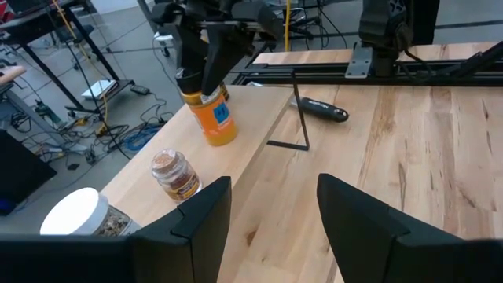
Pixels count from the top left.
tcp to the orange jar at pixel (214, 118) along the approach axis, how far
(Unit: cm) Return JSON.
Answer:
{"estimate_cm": 23.6}
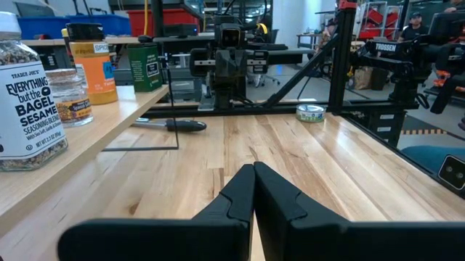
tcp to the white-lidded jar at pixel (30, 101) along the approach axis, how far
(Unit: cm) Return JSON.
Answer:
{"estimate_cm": 6.8}
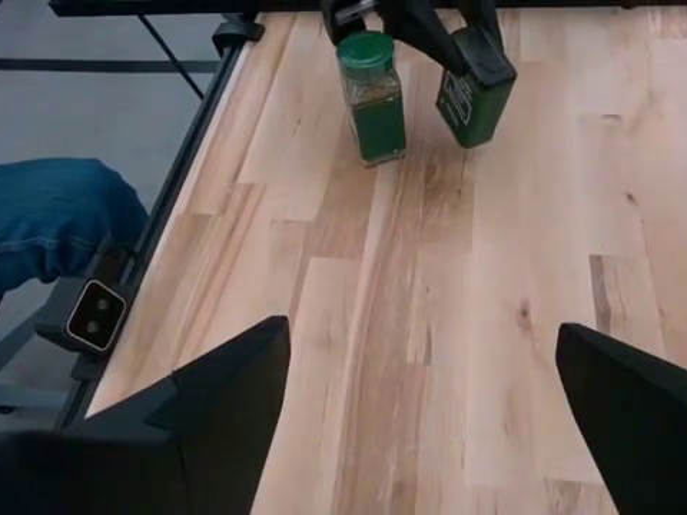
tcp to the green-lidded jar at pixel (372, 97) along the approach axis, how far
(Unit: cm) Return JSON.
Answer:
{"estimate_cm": 28.6}
